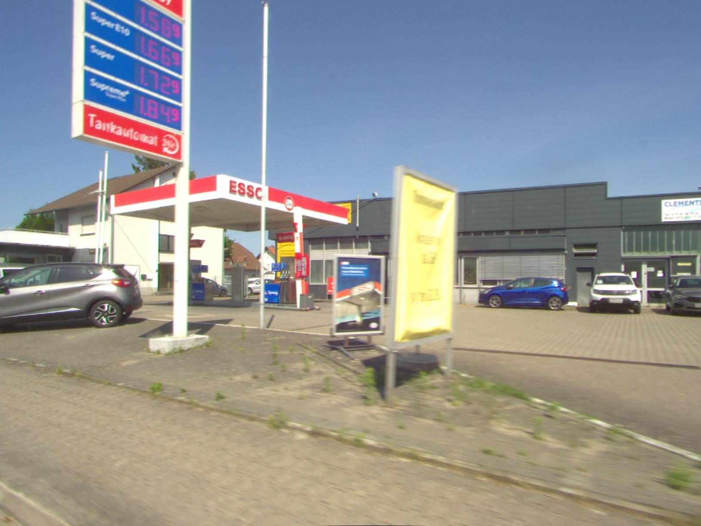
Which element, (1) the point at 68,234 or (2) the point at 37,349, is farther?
(1) the point at 68,234

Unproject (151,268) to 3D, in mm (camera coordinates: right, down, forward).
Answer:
(-15421, 383, 34136)

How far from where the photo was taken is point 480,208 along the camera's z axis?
23913 mm

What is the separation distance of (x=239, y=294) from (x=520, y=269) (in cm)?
1389

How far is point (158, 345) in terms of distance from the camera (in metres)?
7.31

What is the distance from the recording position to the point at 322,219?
75.2 feet

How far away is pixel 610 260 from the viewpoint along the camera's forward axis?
21.1 m

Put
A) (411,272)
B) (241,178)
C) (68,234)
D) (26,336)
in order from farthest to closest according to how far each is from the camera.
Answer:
(68,234), (241,178), (26,336), (411,272)

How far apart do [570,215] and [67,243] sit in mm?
35735

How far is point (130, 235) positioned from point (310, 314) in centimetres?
2298

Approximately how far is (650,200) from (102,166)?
23.2 metres

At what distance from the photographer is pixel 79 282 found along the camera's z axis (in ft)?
34.7

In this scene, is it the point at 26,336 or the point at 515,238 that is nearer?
the point at 26,336

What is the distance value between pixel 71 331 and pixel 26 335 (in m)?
0.81

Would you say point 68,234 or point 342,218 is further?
point 68,234

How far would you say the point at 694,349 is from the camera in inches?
311

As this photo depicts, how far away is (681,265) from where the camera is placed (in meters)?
22.9

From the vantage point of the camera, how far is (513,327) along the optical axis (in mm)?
11779

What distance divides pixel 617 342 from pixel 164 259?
3333 centimetres

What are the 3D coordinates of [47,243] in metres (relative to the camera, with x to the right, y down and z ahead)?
(-22.15, -1.32, 32.63)

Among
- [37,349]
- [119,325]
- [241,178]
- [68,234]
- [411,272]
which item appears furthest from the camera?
[68,234]

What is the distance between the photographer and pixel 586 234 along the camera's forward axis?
70.9 ft

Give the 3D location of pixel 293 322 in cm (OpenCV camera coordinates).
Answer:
(-166, 169, 1275)
